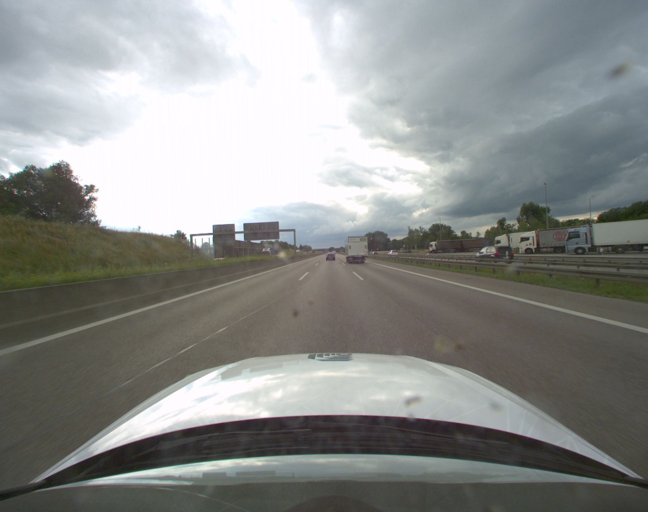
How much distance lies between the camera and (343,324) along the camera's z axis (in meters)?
5.72

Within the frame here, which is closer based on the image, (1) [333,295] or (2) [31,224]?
(1) [333,295]

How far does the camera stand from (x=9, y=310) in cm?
527

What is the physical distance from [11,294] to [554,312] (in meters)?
11.5

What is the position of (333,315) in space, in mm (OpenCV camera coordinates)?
(225, 1395, 6550)

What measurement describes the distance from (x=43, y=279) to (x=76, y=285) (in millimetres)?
1004

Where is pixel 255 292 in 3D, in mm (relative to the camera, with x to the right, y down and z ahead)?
(-2758, 1412, 10886)

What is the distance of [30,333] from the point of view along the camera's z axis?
552 cm

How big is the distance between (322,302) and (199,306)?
3.63m

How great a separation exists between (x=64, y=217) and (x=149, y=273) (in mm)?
83910

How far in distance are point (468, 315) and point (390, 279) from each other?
27.6 feet

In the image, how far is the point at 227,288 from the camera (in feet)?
40.0

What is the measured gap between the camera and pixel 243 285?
13.0 m

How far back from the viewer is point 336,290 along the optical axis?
35.3 ft

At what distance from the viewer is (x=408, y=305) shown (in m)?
7.50

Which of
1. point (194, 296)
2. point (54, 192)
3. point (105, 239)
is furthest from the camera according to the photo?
point (54, 192)

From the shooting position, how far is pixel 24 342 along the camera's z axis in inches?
194

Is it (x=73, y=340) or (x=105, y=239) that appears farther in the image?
(x=105, y=239)

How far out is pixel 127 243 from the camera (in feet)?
178

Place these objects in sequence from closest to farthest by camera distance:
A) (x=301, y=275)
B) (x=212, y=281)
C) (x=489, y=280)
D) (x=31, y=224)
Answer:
1. (x=489, y=280)
2. (x=212, y=281)
3. (x=301, y=275)
4. (x=31, y=224)

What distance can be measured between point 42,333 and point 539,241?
196 feet

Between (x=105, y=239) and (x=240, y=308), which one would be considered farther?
(x=105, y=239)

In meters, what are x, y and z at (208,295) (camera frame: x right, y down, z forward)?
(-4.37, 1.45, 10.30)
